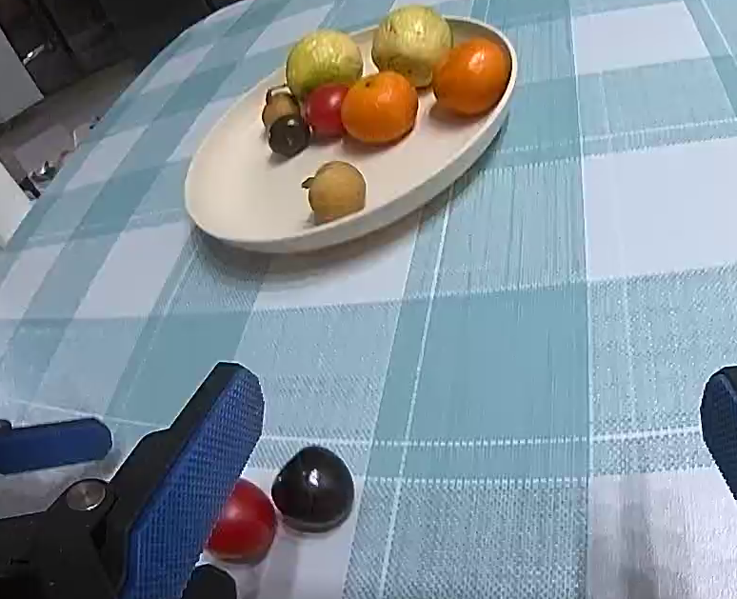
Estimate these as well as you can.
Q: Of pixel (175, 538) and pixel (595, 276), which has the smaller depth?
A: pixel (175, 538)
Q: does pixel (577, 437) sit further than 20cm away from the lens
Reply YES or NO.
A: NO
Q: Along the viewing direction, how far away is pixel (444, 49), in centimetres? Round it.
A: about 30cm
